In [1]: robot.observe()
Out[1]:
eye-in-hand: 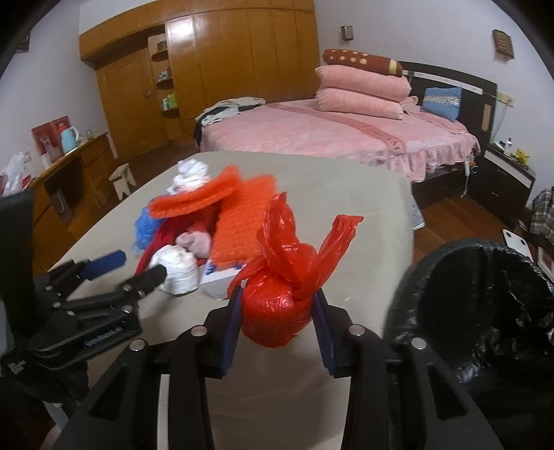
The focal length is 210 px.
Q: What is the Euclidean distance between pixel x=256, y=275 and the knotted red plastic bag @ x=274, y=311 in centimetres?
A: 2.6 cm.
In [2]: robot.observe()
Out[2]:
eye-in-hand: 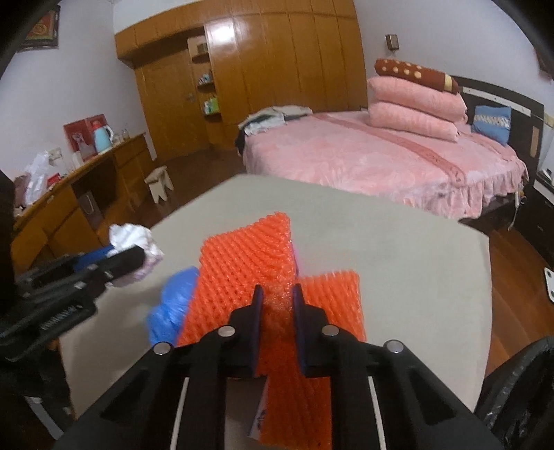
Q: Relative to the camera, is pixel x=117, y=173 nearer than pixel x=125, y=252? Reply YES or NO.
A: NO.
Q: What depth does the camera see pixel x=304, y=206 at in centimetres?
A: 36.9 cm.
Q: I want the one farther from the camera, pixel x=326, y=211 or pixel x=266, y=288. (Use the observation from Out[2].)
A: Pixel x=326, y=211.
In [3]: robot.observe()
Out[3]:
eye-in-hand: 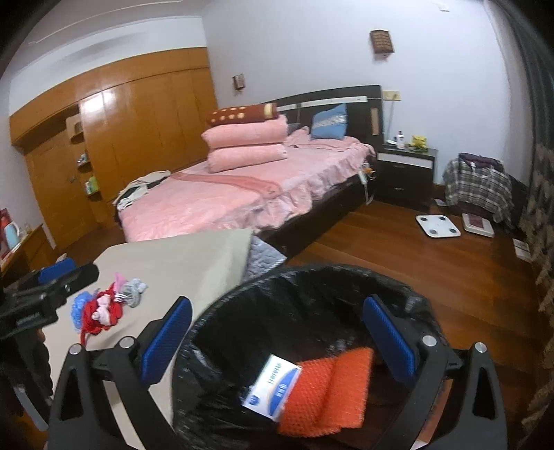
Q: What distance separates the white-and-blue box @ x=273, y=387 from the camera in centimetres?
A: 26.9 cm.
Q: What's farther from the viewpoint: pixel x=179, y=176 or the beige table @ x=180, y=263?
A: Pixel x=179, y=176.
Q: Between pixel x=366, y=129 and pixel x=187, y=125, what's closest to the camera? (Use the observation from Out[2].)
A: Pixel x=366, y=129.
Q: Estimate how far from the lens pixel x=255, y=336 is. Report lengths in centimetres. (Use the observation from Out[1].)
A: 11.7 cm.
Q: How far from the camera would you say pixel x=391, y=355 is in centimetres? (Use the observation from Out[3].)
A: 7.0 cm.
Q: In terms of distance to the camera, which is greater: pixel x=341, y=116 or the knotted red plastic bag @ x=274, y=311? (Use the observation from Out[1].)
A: Pixel x=341, y=116.
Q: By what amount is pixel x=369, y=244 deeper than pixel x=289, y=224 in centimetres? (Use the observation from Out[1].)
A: 12.3 cm.
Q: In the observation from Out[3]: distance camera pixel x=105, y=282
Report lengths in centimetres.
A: 43.2 cm.
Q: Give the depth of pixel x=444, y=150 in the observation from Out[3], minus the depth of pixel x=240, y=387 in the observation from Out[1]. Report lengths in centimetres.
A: 114.2 cm.
